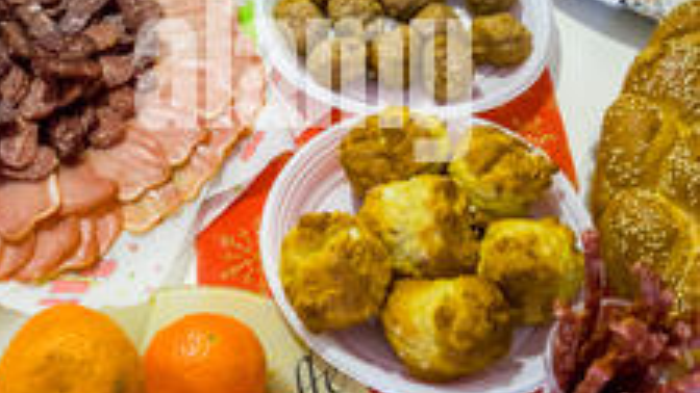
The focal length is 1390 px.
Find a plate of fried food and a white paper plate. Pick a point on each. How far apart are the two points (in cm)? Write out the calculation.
Plate of fried food: at (423, 257), depth: about 83.6 cm
White paper plate: at (370, 341), depth: about 85.9 cm
Offset in the image plane: about 6.3 cm
Depth offset = 85.9 - 83.6 = 2.3 cm
Total distance = sqrt(offset in the image plane^2 + depth offset^2) = sqrt(6.3^2 + 2.3^2) = 6.7 cm
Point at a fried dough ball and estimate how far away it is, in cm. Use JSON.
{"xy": [448, 325], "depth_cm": 80.6}
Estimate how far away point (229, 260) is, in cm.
91.9
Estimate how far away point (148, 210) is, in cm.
92.7
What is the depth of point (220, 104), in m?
0.976
